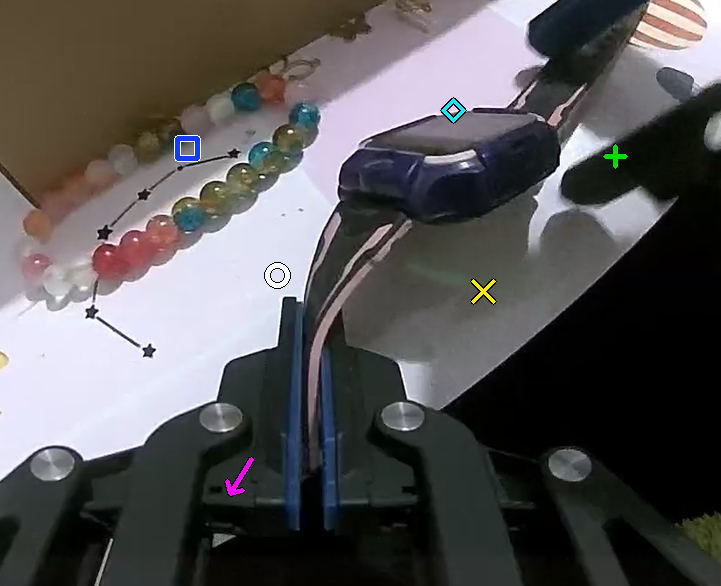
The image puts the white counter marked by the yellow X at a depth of 5.5 inches.
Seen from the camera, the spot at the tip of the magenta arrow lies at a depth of 2.9 inches.
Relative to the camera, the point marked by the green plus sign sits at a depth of 5.7 inches.
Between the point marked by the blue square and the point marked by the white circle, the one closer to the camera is the point marked by the white circle.
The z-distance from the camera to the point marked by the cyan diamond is 6.5 inches.
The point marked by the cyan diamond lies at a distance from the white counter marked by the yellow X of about 2.5 inches.
